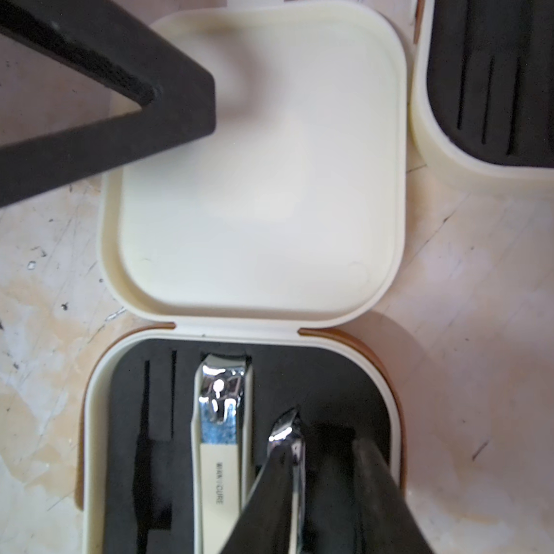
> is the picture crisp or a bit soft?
it's a bit soft and grainy, especially around the dark parts near the edges.
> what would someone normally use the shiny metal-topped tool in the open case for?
it's normally used for trimming fingernails or toenails.
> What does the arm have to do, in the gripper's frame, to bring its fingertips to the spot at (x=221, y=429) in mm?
left: 32 mm, up: 0 mm, forward: 15 mm
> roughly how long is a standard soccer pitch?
it's usually about 100 to 110 meters long.
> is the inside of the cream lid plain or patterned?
plain
